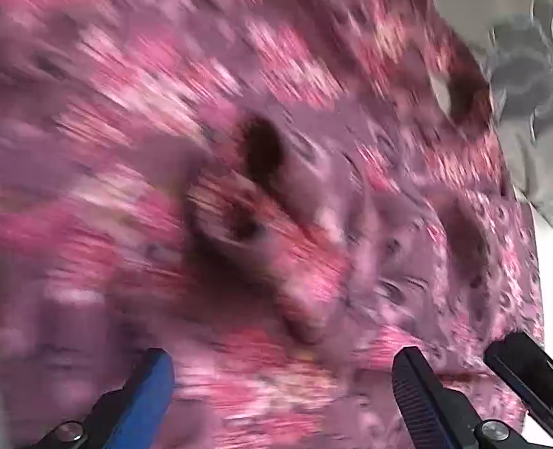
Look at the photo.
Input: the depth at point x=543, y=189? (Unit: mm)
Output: Approx. 410 mm.
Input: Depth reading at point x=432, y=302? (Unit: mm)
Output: Approx. 224 mm.
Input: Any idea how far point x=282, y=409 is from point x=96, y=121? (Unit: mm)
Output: Approx. 135 mm.
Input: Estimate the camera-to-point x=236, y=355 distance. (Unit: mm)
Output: Approx. 143 mm.
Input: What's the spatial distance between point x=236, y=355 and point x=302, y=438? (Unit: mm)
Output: Approx. 50 mm.
